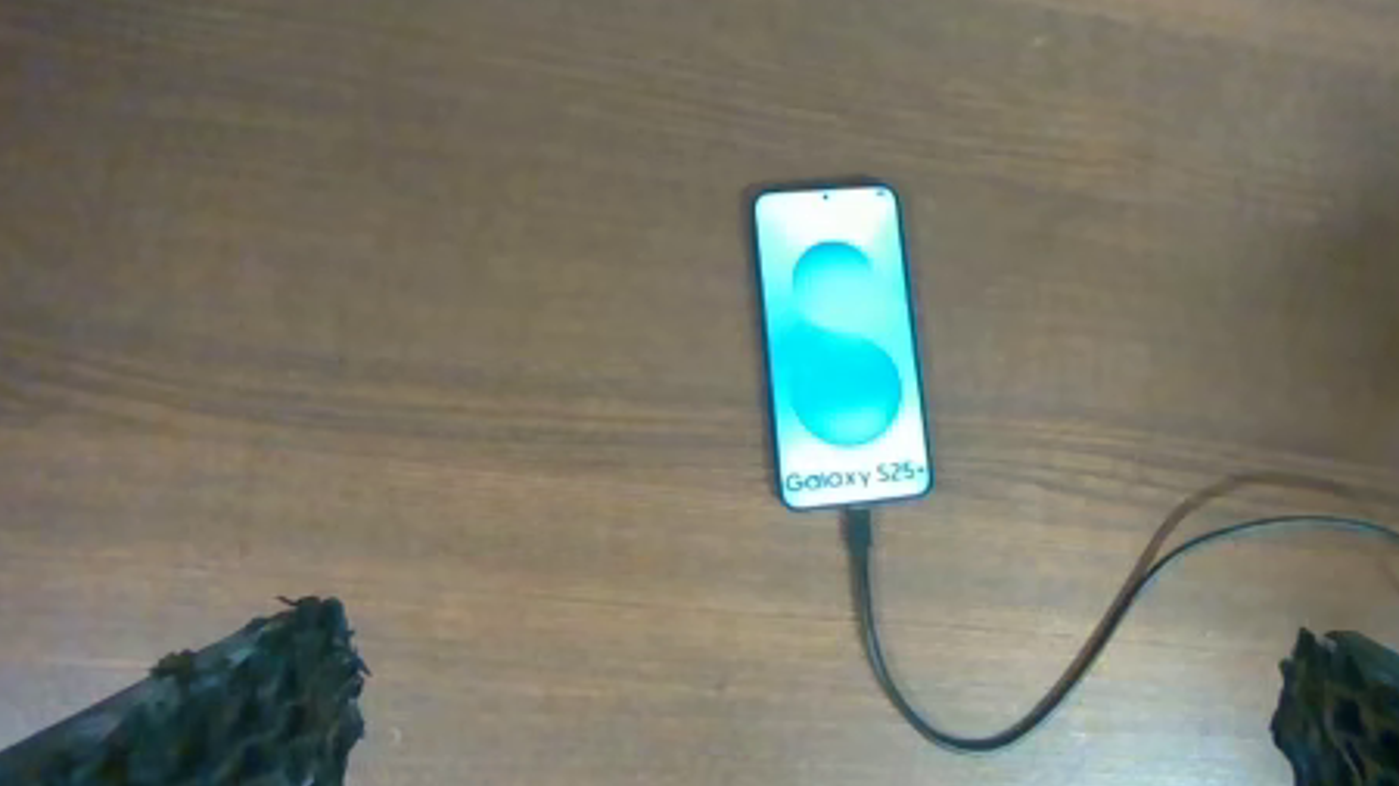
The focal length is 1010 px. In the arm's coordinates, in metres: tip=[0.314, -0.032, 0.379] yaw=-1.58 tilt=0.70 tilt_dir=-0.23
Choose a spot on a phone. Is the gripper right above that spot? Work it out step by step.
Phone: pixel (847, 396)
Where the gripper would land: (684, 574)
Gap right in the image ≈ 0.075 m
Gap up in the image ≈ 0.086 m
Image right, in the arm's axes = (cos(yaw), sin(yaw)) = (cos(-1.58), sin(-1.58)) = (-0.009, -1.000)
Image up, in the arm's axes = (-sin(yaw), cos(yaw)) = (1.000, -0.009)
Move = gap right × image right + gap up × image up = 0.075 × (-0.009, -1.000) + 0.086 × (1.000, -0.009) = (0.085, -0.076) m
Goal = tip + move = (0.314, -0.032) + (0.085, -0.076) = (0.399, -0.108) m
Distance to move = √(0.085² + (-0.076)²) = 0.114 m
Lined up (within 0.02 m)? 0.114 ≥ 0.02, so no
